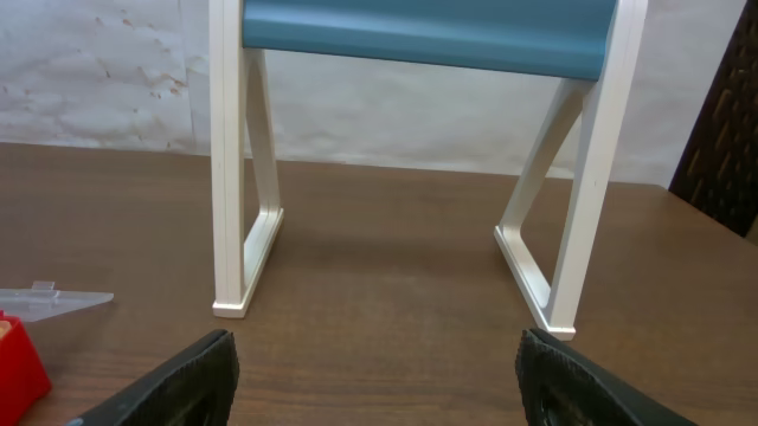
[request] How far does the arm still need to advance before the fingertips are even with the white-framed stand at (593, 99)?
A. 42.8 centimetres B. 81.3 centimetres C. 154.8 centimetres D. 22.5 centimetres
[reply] D
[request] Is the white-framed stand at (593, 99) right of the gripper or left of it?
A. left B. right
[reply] B
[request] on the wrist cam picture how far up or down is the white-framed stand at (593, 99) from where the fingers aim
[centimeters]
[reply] up: 1.4 centimetres
